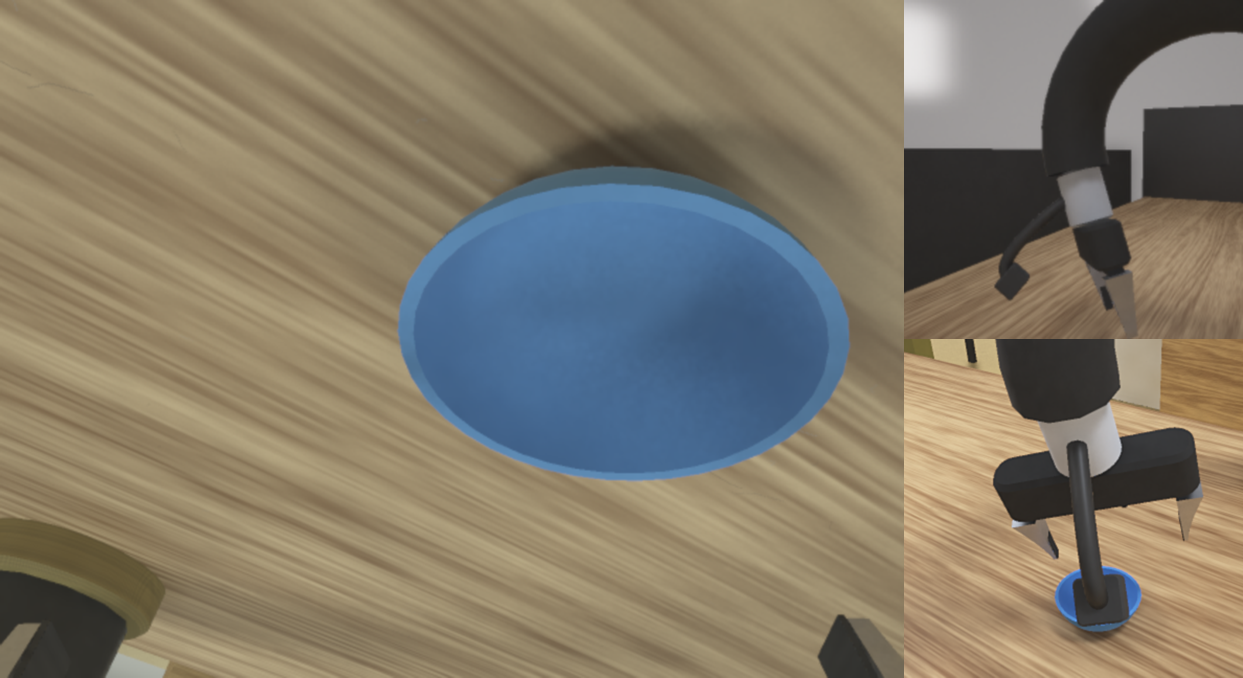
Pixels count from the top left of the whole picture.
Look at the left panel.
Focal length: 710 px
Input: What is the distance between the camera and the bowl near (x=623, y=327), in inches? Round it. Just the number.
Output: 6
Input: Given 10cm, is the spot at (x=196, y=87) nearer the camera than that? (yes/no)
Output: No
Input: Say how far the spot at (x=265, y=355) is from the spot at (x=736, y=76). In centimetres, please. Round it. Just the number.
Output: 13
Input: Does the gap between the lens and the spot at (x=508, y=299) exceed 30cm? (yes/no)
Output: No
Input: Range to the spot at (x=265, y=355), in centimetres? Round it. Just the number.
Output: 19
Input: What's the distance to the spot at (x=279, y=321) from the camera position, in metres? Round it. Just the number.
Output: 0.18
